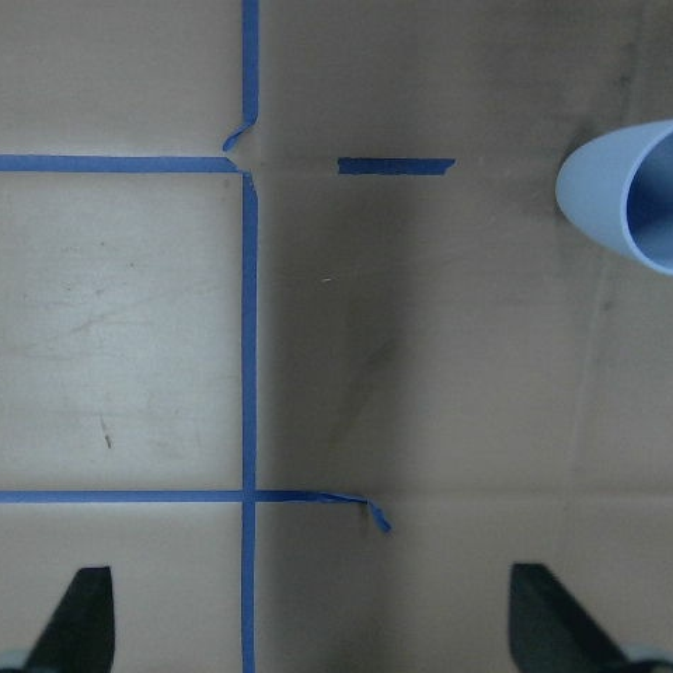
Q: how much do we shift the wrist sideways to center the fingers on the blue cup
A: Right 22.9 cm.
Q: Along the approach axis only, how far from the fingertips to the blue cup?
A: 25.0 cm.
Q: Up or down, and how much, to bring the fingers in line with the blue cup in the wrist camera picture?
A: Up 12.6 cm.
